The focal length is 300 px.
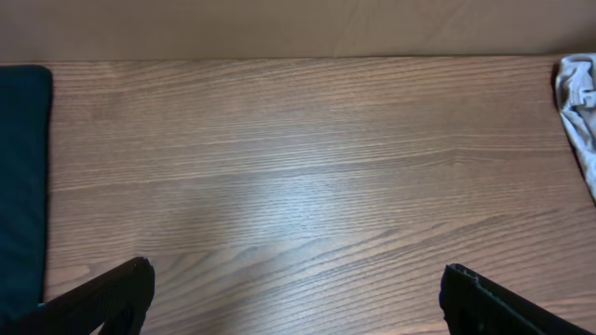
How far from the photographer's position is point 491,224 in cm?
42.7

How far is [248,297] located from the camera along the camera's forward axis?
355 mm

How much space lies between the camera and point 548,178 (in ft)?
1.51

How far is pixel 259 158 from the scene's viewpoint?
39.5 cm

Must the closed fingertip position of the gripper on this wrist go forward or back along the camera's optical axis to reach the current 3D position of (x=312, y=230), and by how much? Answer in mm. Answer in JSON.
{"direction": "forward", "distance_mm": 290}

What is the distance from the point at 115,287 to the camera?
0.08 m

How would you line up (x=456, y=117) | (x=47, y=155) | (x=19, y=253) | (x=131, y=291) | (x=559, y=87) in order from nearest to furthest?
(x=131, y=291)
(x=19, y=253)
(x=47, y=155)
(x=456, y=117)
(x=559, y=87)

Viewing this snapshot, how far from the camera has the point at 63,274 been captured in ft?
1.08

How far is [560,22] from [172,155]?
579 mm

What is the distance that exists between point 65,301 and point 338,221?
0.35 meters

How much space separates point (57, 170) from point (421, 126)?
479 mm

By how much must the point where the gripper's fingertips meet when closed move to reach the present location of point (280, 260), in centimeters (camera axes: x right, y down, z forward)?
(-2.2, 7.9, 27.5)

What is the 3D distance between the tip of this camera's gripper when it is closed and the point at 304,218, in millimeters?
293

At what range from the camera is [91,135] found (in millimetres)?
368

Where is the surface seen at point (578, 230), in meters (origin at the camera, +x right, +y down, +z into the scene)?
(0.419, 0.093, 0.449)

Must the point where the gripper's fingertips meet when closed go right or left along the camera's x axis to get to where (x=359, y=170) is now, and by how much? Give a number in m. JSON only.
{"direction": "right", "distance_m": 0.083}

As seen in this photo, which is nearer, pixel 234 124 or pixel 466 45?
pixel 234 124

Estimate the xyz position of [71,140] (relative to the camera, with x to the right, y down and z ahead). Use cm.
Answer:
(-27.7, -3.5, 36.3)

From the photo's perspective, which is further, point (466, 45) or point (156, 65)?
point (466, 45)

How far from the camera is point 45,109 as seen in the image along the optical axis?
1.158 ft

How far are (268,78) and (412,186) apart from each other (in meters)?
0.25

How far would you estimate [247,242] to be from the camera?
369mm

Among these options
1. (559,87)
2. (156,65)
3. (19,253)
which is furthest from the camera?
(559,87)

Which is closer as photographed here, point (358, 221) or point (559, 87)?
point (358, 221)

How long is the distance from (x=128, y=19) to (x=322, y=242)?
33.4cm

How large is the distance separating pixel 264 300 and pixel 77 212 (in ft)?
0.79

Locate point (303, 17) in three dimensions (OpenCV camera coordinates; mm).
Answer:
(4, -175, 349)
